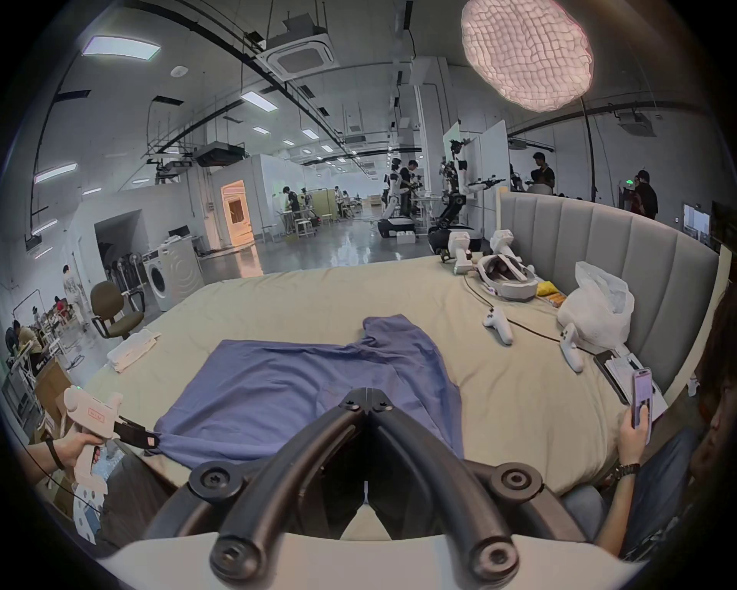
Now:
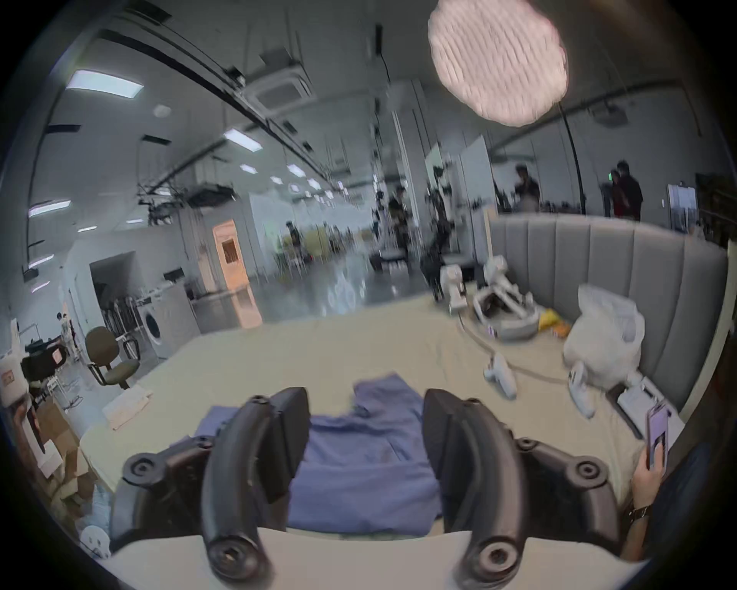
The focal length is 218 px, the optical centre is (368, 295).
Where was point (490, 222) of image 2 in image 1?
[501, 197]
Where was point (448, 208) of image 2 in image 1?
[461, 181]
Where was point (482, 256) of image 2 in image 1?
[489, 231]
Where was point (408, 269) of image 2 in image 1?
[415, 237]
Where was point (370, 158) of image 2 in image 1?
[387, 127]
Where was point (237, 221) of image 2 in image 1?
[246, 181]
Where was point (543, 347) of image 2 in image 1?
[539, 310]
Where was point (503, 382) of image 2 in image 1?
[500, 330]
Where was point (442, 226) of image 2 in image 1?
[453, 197]
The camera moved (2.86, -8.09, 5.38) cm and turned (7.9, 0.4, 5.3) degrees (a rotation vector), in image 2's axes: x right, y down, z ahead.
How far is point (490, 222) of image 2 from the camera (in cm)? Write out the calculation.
Same point in image 1: (501, 197)
Lens distortion: too large to triangulate
Depth ≈ 99.4 cm
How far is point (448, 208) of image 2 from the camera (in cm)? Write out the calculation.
Same point in image 1: (461, 181)
Lens distortion: too large to triangulate
Depth ≈ 237.3 cm
